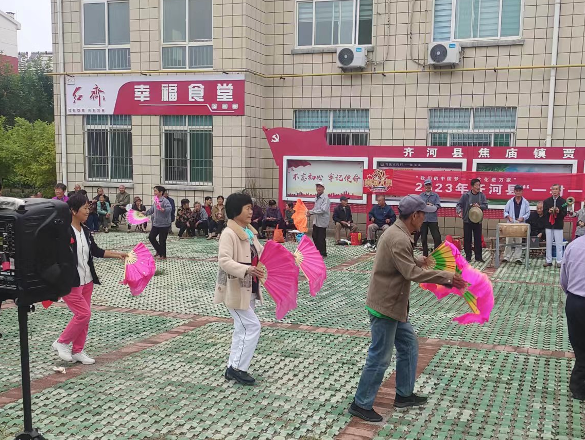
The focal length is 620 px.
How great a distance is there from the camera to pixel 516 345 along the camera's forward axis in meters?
7.11

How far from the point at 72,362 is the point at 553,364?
5.02 m

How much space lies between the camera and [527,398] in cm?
541

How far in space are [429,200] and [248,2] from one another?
8.08 m

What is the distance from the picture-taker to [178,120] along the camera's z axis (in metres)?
19.1

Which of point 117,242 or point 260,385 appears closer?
point 260,385

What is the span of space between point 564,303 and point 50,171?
2331 cm

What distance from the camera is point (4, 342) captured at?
7.30m

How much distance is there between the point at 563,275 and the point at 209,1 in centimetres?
1534

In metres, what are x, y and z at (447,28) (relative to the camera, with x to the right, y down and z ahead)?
(4.11, -5.05, 16.53)

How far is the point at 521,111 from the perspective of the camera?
1569cm

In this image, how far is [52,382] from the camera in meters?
5.94

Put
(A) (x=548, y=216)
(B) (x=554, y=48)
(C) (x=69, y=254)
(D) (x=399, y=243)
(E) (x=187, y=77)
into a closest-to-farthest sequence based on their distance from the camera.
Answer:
(C) (x=69, y=254) < (D) (x=399, y=243) < (A) (x=548, y=216) < (B) (x=554, y=48) < (E) (x=187, y=77)

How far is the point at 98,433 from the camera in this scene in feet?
15.7

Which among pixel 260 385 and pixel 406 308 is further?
pixel 260 385

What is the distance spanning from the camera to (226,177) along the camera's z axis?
60.5ft

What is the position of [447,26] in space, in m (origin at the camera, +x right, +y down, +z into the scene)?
(4.11, -5.10, 16.54)

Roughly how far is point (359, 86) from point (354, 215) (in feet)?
11.7

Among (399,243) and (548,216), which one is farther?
(548,216)

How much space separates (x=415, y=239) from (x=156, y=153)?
8560 mm

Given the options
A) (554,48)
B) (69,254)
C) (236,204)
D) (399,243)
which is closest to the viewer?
(69,254)

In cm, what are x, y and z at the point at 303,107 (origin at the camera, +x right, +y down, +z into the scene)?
(34, -321, 1818)

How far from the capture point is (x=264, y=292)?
9.31 metres
